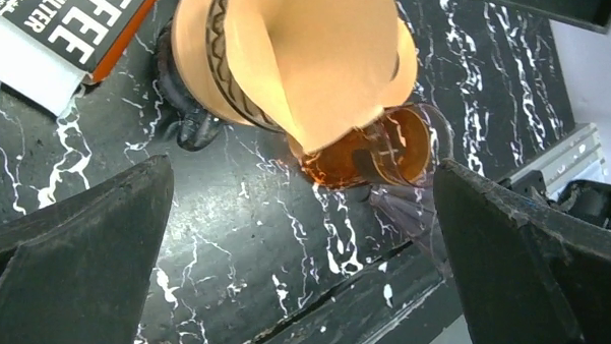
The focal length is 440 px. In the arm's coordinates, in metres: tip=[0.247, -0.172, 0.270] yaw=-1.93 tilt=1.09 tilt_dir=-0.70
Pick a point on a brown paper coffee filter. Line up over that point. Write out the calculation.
Brown paper coffee filter: pixel (311, 18)
Spot straight below the gripper: (135, 159)
Gap right in the image ≈ 0.070 m
Gap up in the image ≈ 0.089 m
Image right, in the arm's axes = (cos(yaw), sin(yaw)) = (cos(-1.93), sin(-1.93)) = (-0.352, -0.936)
Image up, in the arm's axes = (-sin(yaw), cos(yaw)) = (0.936, -0.352)
Move = gap right · image right + gap up · image up = 0.070 · (-0.352, -0.936) + 0.089 · (0.936, -0.352) = (0.059, -0.097) m
Goal = tip + move = (0.247, -0.172) + (0.059, -0.097) = (0.306, -0.269) m
Distance to move = √(0.059² + (-0.097)²) = 0.114 m
Lined up already (within 0.02 m)? 0.114 ≥ 0.02, so no
